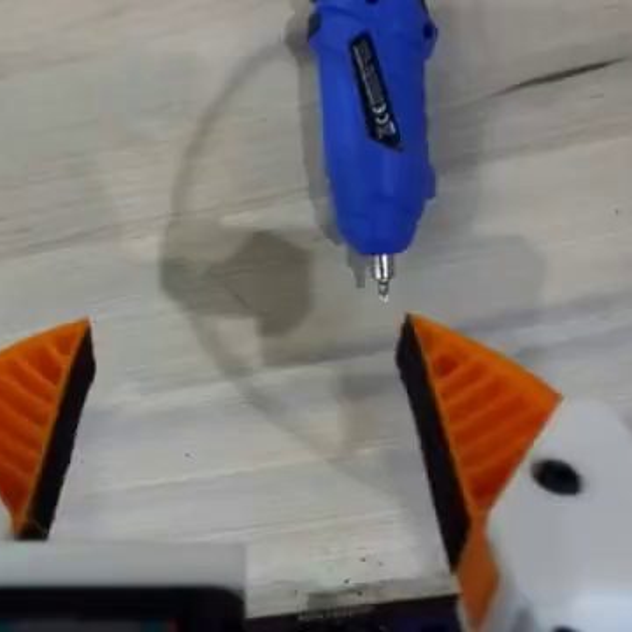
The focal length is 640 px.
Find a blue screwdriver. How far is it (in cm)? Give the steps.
Position in the image: (371, 35)
Edges: (323, 150), (427, 150)
Size in pixels = 427 - 323 = 104 px
Physical size ~ 4.5 cm
Distance = focal length * physical size / size in pixels = 640 * 4.5 / 104 = 27.7 cm
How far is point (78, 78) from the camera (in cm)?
32.5
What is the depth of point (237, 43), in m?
0.315
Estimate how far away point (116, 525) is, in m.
0.388
